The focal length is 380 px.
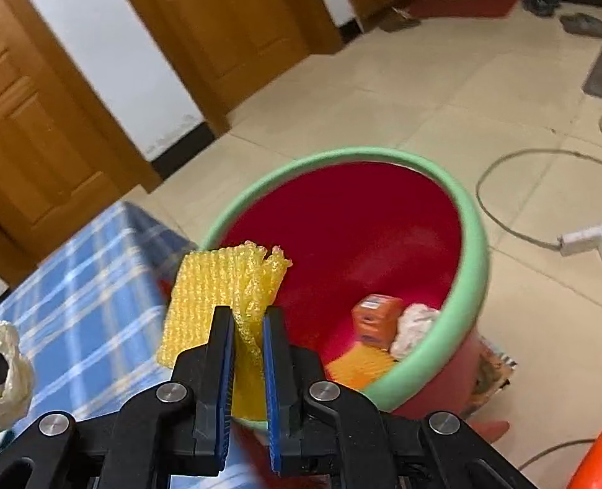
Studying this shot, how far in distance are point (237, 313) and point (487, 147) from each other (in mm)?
1141

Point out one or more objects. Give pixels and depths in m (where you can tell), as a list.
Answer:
- orange carton (375, 321): 0.440 m
- white wad (415, 325): 0.423 m
- yellow foam net (220, 290)
- white power strip (595, 241)

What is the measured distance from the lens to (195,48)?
181.1 centimetres

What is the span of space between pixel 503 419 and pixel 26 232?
7.342ft

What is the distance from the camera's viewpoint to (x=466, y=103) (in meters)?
1.24

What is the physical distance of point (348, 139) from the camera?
1.39 meters

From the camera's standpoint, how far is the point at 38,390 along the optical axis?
26.8cm

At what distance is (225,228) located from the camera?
1.162 feet

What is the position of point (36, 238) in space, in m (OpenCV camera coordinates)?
(-1.457, -0.009, 1.768)

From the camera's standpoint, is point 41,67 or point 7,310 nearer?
point 7,310

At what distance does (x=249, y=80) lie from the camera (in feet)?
6.79

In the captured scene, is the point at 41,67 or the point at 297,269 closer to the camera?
the point at 297,269

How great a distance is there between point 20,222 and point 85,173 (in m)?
0.49

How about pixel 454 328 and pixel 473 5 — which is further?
pixel 473 5

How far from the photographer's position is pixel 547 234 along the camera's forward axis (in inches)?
30.29

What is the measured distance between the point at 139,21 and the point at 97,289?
1595 mm

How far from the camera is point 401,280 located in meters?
0.45

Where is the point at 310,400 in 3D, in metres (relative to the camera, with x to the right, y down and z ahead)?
(0.003, 0.033, 0.077)
